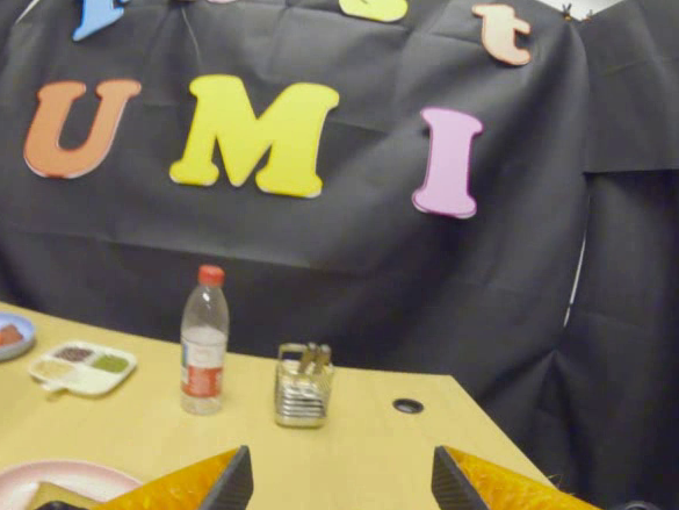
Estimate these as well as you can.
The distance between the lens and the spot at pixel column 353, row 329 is 864 millimetres.
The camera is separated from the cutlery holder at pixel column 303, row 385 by 464 millimetres.
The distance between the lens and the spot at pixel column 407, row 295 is 873 millimetres.
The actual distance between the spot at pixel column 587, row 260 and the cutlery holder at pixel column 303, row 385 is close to 775 millimetres.
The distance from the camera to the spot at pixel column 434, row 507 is 317 millimetres.
